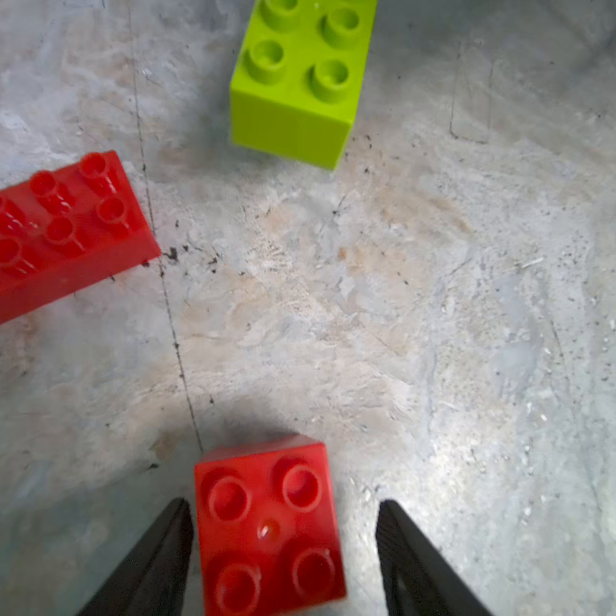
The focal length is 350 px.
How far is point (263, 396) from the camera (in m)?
0.120
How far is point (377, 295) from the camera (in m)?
0.133
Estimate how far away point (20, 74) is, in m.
0.141
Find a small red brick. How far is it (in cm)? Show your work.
Position in the image: (269, 528)
Endpoints: (197, 537), (335, 518)
Span in pixels = √((335 - 197)² + (537 - 518)²) = 139 px
Physical span ≈ 3.1 cm
Depth = focal length × physical span / span in pixels = 350 × 3.1 / 139 = 7.8 cm
